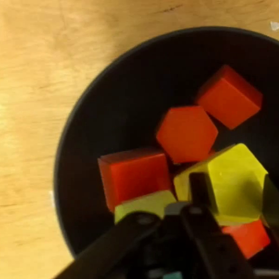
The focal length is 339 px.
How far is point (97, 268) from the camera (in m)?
0.094
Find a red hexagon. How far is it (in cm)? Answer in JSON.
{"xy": [187, 134], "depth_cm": 21.1}
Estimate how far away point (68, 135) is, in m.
0.176
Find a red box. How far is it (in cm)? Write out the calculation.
Pixel: (141, 177)
Edge pixels: (103, 184), (168, 171)
Size in the image = sqrt((168 - 103)^2 + (184 - 171)^2) = 66 px
Actual size: about 4.1 cm
Distance = focal length * actual size / size in the image = 339 * 4.1 / 66 = 21.1 cm
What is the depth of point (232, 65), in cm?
20.2
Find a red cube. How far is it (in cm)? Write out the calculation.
Pixel: (230, 101)
Edge pixels: (208, 81), (250, 117)
Size in the image = sqrt((250 - 208)^2 + (117 - 81)^2) = 55 px
Actual size: about 3.5 cm
Distance = focal length * actual size / size in the image = 339 * 3.5 / 55 = 21.6 cm
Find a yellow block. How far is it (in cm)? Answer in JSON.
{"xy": [239, 177], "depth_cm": 17.1}
